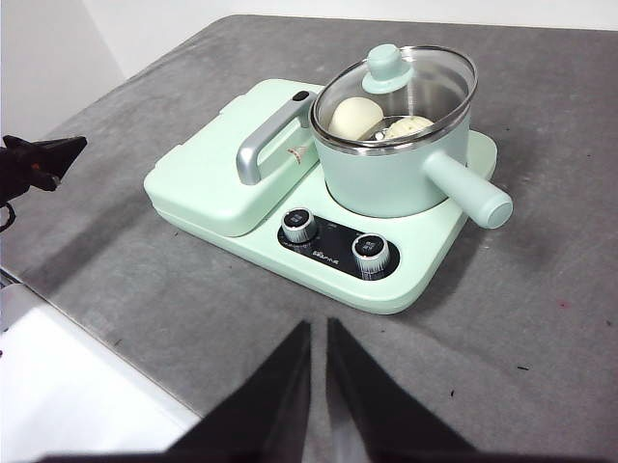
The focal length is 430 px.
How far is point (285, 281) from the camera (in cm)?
48.0
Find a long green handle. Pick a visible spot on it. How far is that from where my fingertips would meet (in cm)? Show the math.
Where the fingertips would meet: at (320, 334), depth ≈ 12.3 cm
Long green handle: at (481, 200), depth ≈ 34.0 cm
Ahead = object depth − fingertip depth = 34.0 − 12.3 = 21.7 cm
Right of the fingertips ≈ 12.7 cm
Down from the fingertips ≈ -5.3 cm
Total distance = √(ahead² + right² + down²) = √(21.7² + 12.7² + (-5.3)²) = 25.7 cm
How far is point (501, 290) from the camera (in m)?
0.417
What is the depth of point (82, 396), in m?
0.433
